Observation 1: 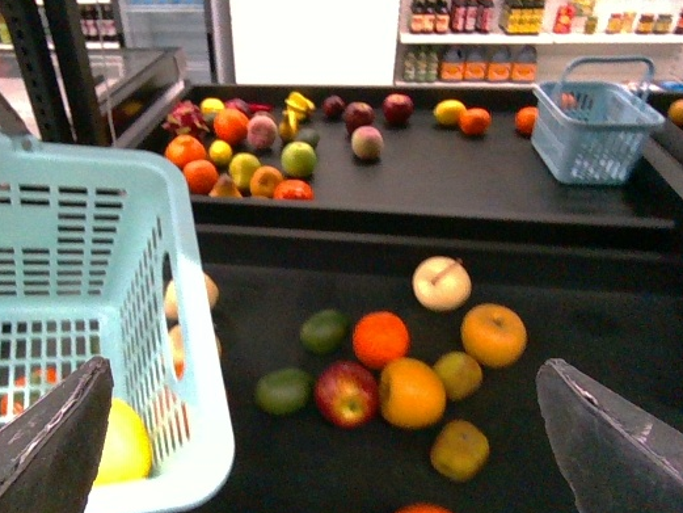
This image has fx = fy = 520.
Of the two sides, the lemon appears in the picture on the right.
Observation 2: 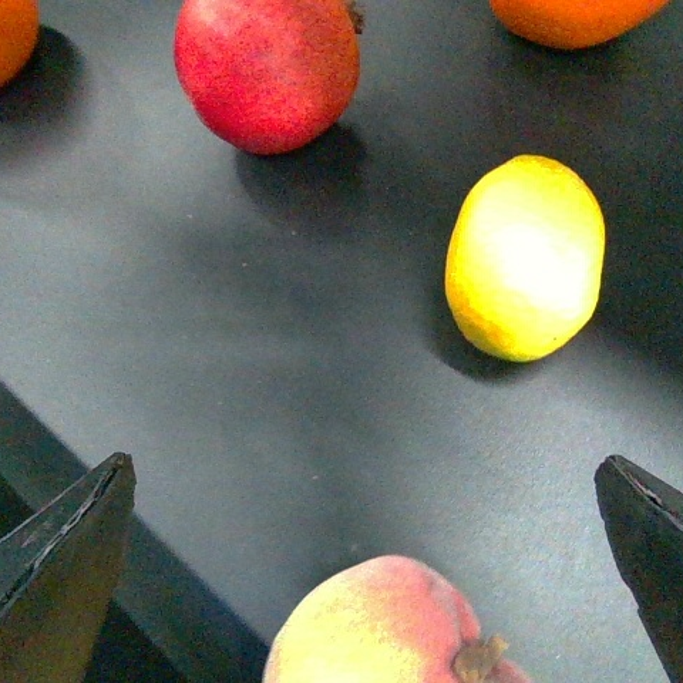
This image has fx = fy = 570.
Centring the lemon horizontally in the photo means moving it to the left.
